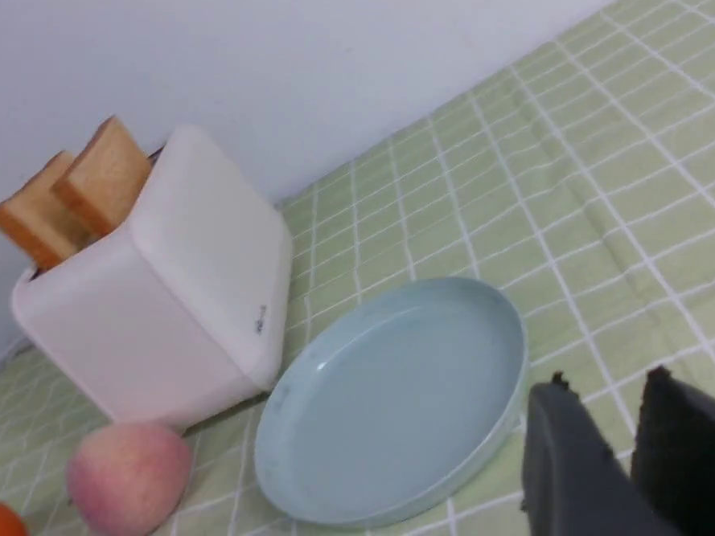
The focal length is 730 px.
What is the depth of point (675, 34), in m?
0.587
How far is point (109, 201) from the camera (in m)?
0.495
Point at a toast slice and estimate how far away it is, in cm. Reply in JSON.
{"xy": [30, 217], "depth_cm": 48.8}
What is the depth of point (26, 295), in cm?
49.1
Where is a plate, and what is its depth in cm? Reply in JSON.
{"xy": [391, 412], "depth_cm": 44.0}
